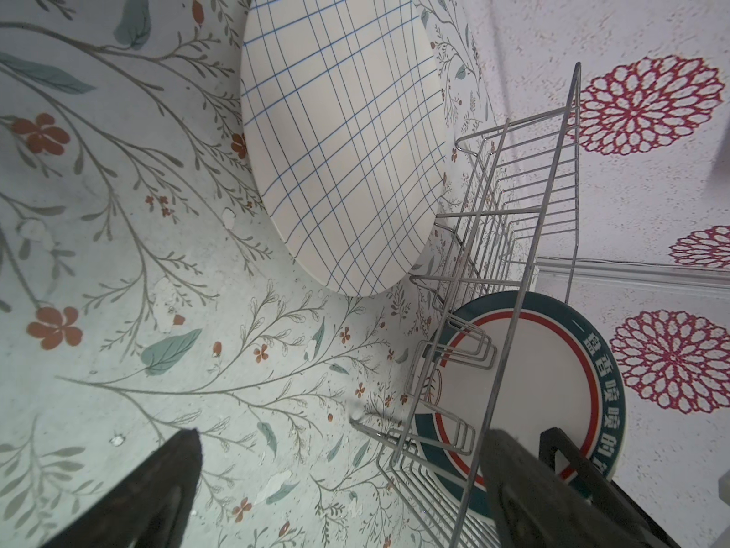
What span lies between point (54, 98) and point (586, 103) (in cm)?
63.3

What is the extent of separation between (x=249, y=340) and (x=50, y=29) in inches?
6.56

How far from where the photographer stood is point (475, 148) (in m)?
0.461

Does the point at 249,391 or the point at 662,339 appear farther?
the point at 662,339

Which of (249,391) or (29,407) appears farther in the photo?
(249,391)

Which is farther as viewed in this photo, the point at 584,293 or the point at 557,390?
the point at 584,293

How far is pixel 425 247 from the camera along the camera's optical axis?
37.4 cm

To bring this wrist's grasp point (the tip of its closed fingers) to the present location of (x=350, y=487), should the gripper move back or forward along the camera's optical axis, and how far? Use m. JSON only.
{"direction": "back", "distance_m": 0.023}

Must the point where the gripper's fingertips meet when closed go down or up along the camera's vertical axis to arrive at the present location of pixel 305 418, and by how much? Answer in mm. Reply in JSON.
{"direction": "down", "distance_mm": 59}

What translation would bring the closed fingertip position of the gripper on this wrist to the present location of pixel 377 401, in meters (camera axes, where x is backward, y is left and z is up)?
(-0.232, -0.019, -0.076)

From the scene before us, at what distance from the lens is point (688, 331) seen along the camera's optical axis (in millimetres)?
734

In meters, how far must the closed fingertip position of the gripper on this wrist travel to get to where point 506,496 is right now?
0.047

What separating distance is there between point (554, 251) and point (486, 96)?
1.815ft

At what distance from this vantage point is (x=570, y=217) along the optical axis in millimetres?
741

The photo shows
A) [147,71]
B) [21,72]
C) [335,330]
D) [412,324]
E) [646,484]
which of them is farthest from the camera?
[646,484]

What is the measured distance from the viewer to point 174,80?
0.150m

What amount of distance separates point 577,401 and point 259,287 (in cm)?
27.5

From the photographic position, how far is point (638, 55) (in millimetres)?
428

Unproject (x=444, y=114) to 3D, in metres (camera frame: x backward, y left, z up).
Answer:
(-0.379, -0.094, 0.181)

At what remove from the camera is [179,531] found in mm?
79

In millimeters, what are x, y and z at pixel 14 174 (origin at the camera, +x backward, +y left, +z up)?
(-110, 139, 37)

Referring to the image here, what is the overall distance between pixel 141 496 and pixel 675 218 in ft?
2.901

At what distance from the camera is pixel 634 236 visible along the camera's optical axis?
729 mm

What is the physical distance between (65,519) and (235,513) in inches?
3.85

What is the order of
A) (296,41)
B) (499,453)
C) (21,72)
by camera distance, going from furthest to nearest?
(296,41) > (21,72) > (499,453)

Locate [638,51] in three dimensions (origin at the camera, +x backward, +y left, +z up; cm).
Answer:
(-42.3, -34.9, 26.7)

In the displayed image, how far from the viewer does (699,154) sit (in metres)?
0.518
